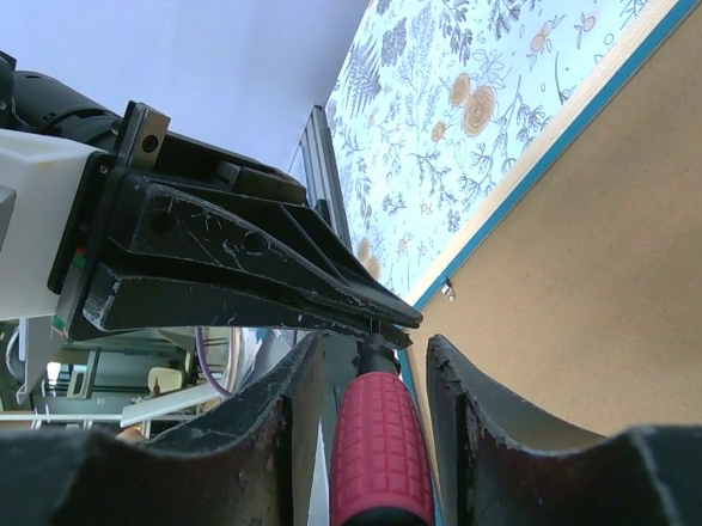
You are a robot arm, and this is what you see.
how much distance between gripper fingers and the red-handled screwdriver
6.5 centimetres, roughly.
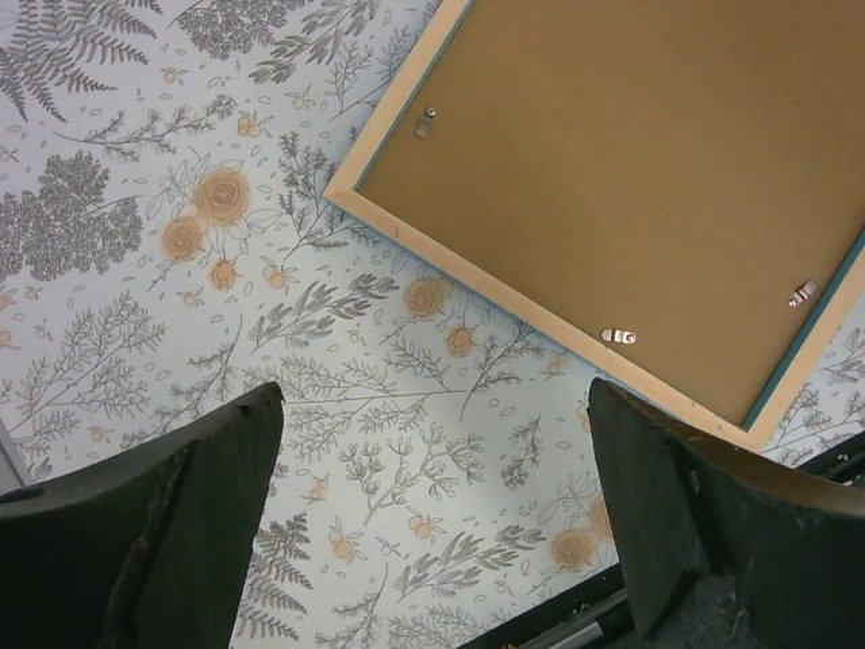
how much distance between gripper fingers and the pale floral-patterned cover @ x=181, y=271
29.3 centimetres, roughly.
